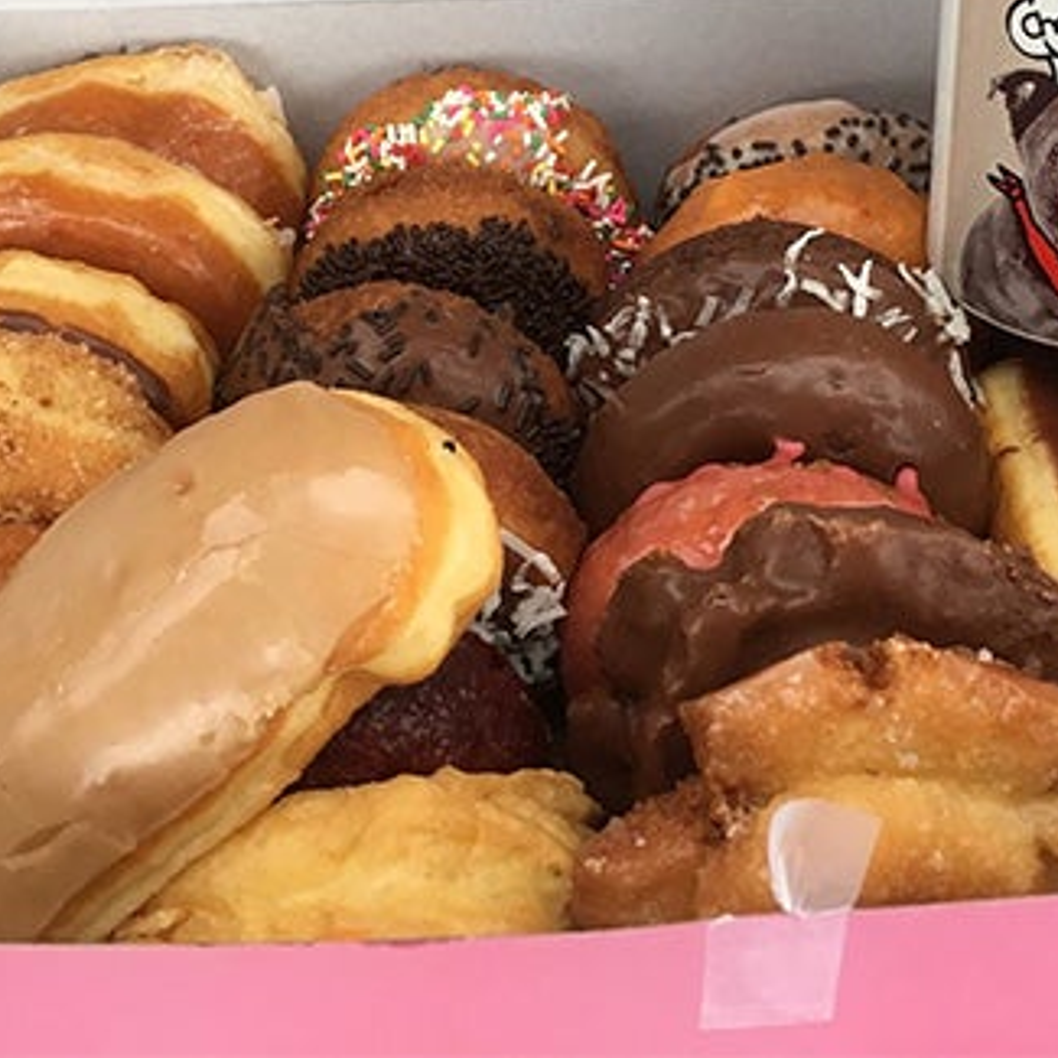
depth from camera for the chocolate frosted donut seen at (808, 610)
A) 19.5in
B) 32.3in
A)
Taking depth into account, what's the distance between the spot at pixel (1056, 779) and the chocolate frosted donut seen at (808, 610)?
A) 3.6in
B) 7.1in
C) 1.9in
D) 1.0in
C)
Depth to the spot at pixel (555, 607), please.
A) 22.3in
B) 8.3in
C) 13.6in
A)
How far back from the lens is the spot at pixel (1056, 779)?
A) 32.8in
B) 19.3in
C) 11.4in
B)
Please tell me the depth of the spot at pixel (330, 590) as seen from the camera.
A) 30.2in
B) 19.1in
B)
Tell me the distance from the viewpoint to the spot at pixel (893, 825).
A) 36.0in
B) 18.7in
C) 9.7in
B)
